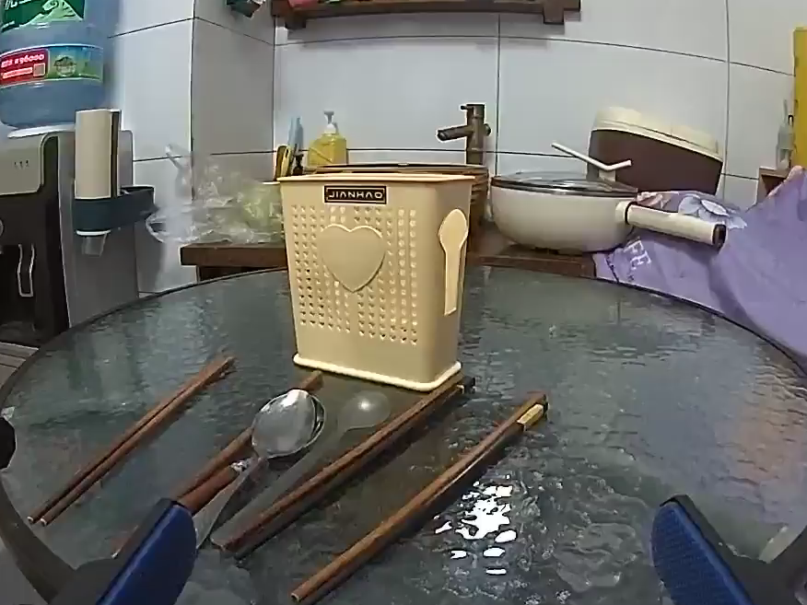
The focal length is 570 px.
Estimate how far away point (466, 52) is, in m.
1.29
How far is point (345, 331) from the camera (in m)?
0.44
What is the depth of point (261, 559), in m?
0.24
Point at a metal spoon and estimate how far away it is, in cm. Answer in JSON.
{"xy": [284, 425], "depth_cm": 33.3}
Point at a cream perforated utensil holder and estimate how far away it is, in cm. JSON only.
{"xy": [376, 276], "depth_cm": 41.3}
